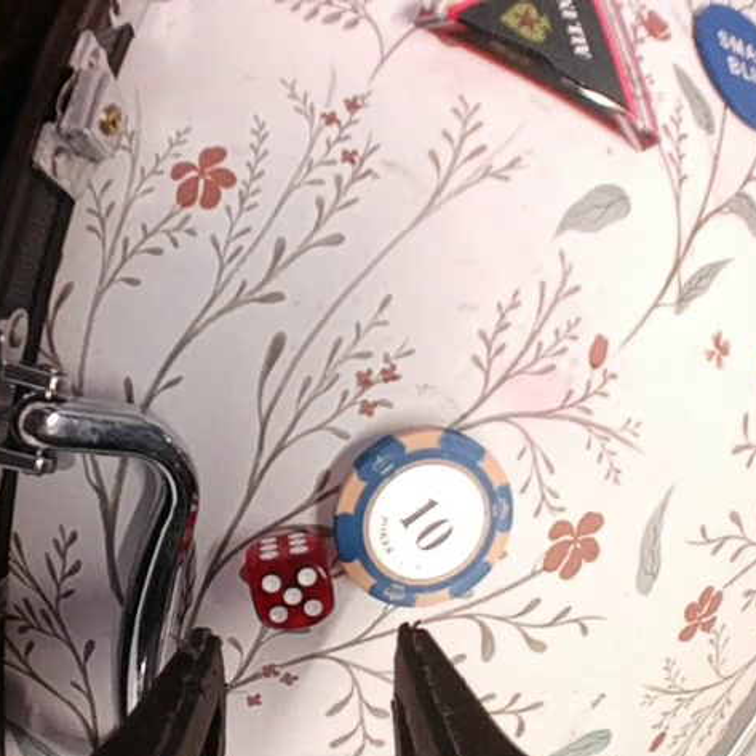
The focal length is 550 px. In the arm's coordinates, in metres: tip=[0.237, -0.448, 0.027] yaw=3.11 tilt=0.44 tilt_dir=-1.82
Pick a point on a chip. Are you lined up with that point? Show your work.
Chip: at (425, 502)
Going straight down, the gripper lands at: (305, 628)
Offset right in the image ≈ 0.025 m
Offset up in the image ≈ 0.025 m
Image right, in the arm's axes = (cos(yaw), sin(yaw)) = (cos(3.11), sin(3.11)) = (-1.000, 0.032)
Image up, in the arm's axes = (-sin(yaw), cos(yaw)) = (-0.032, -1.000)
Move = offset right × image right + offset up × image up = 0.025 × (-1.000, 0.032) + 0.025 × (-0.032, -1.000) = (-0.026, -0.024) m
New position = tip + move = (0.237, -0.448) + (-0.026, -0.024) = (0.211, -0.472) m
Distance to move = √((-0.026)² + (-0.024)²) = 0.035 m
Lined up (within 0.02 m)? 0.035 ≥ 0.02, so no
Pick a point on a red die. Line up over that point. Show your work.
Red die: at (286, 574)
Going straight down, the gripper lands at: (305, 628)
Offset right in the image ≈ -0.004 m
Offset up in the image ≈ 0.012 m
Image right, in the arm's axes = (cos(yaw), sin(yaw)) = (cos(3.11), sin(3.11)) = (-1.000, 0.032)
Image up, in the arm's axes = (-sin(yaw), cos(yaw)) = (-0.032, -1.000)
Move = offset right × image right + offset up × image up = -0.004 × (-1.000, 0.032) + 0.012 × (-0.032, -1.000) = (0.004, -0.012) m
New position = tip + move = (0.237, -0.448) + (0.004, -0.012) = (0.241, -0.460) m
Distance to move = √(0.004² + (-0.012)²) = 0.013 m
Lined up before the move (within 0.02 m)? 0.013 < 0.02, so yes
